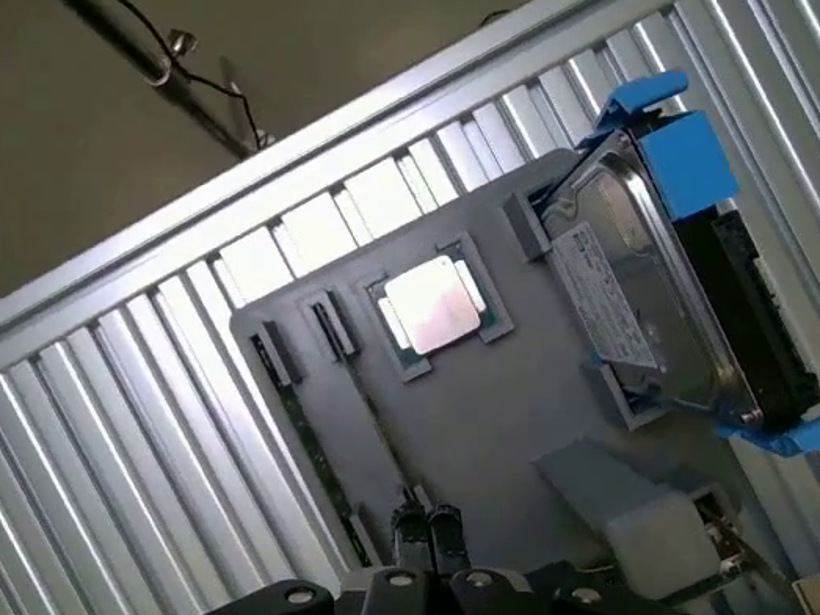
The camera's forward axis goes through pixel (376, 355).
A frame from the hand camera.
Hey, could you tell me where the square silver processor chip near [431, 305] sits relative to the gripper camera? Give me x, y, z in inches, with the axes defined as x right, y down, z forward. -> (1.1, -1.0, 12.3)
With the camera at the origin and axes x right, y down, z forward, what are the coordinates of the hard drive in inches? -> (3.5, -0.7, 7.4)
